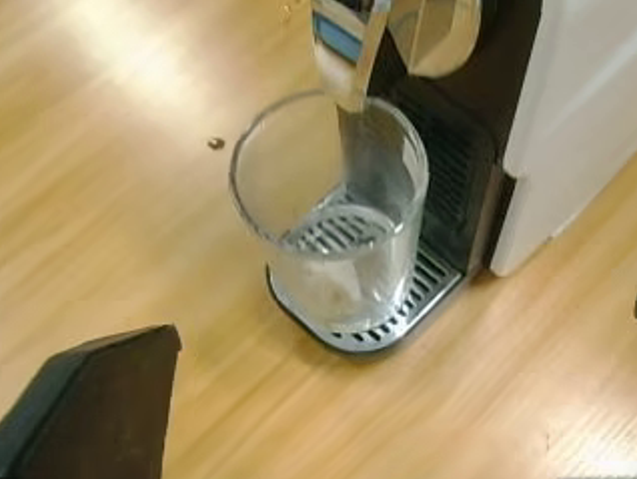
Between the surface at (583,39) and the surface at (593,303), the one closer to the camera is the surface at (583,39).
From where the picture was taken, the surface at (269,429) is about 28.9 centimetres away.
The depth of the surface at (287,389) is 29.9 centimetres.
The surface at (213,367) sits 30.9 centimetres from the camera.
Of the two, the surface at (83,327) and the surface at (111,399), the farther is the surface at (83,327).
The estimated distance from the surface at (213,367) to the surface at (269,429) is 4.5 centimetres.
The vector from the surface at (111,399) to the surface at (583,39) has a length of 16.3 centimetres.
